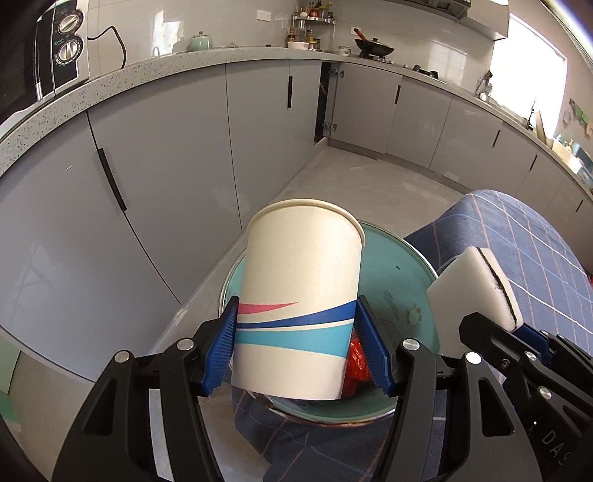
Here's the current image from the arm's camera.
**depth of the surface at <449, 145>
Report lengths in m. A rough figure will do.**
1.31 m

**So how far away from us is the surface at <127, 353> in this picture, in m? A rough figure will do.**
0.06 m

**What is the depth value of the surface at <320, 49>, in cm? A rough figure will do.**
153 cm

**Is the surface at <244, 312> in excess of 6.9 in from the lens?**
Nope

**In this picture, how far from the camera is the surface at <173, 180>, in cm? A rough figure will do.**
50 cm

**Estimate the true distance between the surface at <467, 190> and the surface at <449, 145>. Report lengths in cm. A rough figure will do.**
43 cm

